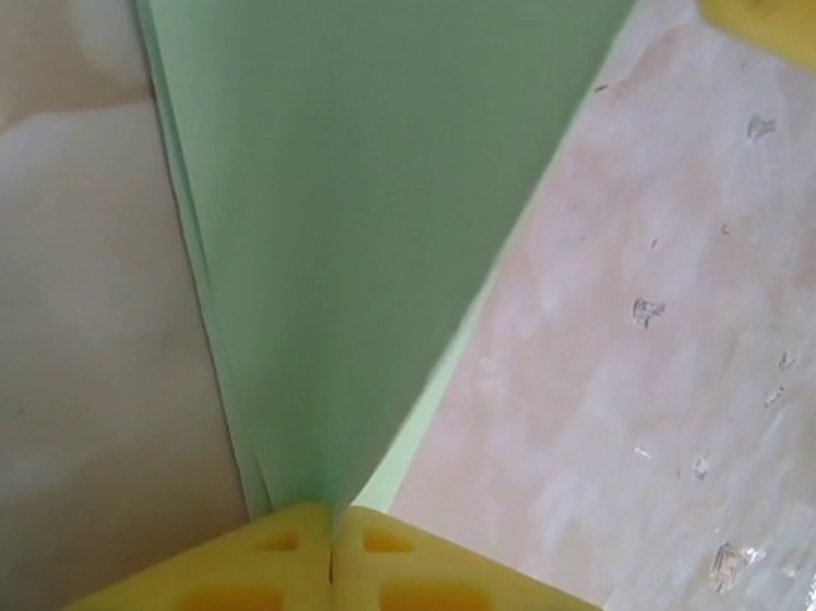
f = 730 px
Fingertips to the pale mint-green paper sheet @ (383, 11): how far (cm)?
6.6
